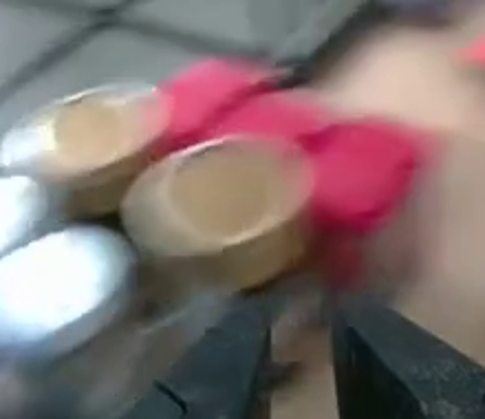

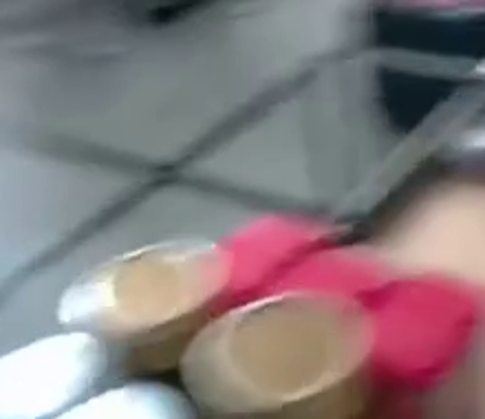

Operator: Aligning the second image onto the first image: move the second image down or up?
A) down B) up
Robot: B
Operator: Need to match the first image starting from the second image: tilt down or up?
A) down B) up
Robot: A
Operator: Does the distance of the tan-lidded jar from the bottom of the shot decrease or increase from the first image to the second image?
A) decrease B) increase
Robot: A
